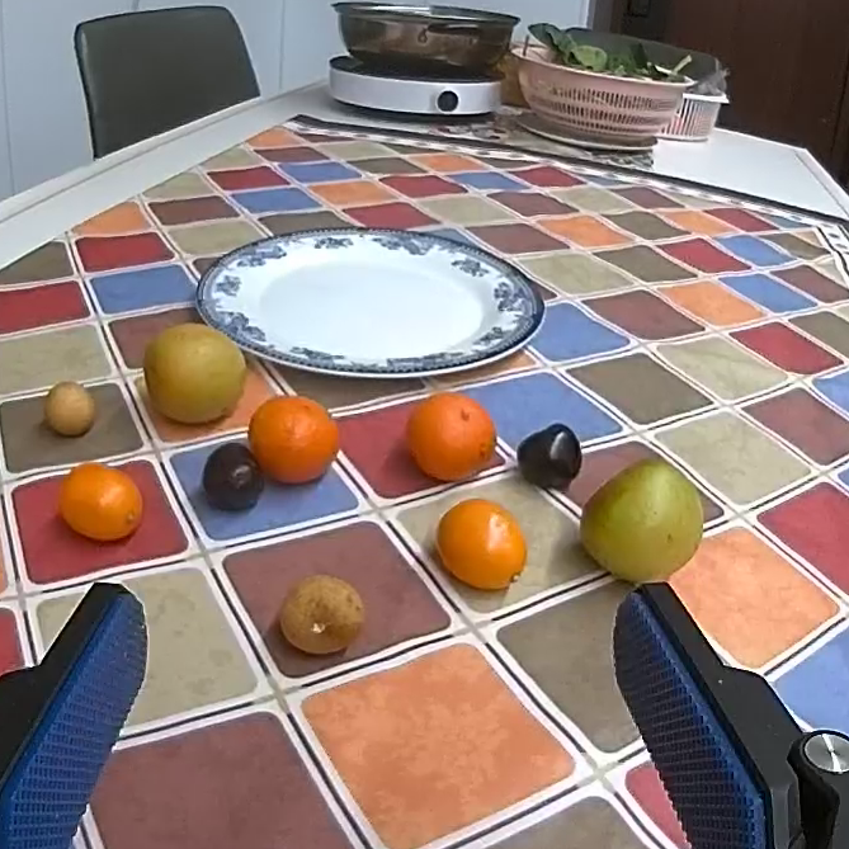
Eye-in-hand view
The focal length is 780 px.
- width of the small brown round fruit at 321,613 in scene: 27mm
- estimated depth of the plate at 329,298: 506mm
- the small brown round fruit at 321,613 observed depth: 253mm
